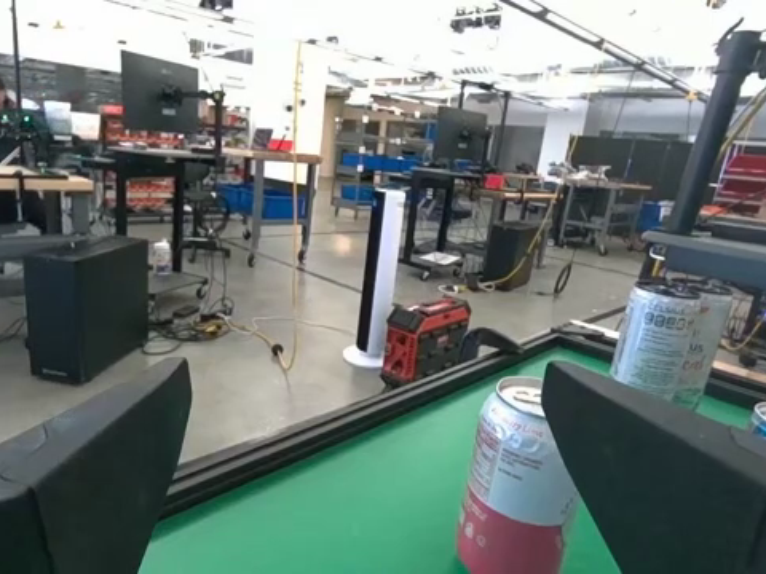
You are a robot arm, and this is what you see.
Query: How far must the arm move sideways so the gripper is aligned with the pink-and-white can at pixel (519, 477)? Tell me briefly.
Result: Roughly 0.098 m right.
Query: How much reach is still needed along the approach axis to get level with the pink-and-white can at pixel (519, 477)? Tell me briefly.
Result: Still 0.135 m.
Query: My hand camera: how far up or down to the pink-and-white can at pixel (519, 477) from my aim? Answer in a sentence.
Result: The pink-and-white can at pixel (519, 477) is 0.137 m down.
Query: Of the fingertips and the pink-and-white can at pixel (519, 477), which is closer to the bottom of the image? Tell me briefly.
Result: The pink-and-white can at pixel (519, 477) is nearer the bottom of the image than the fingertips.
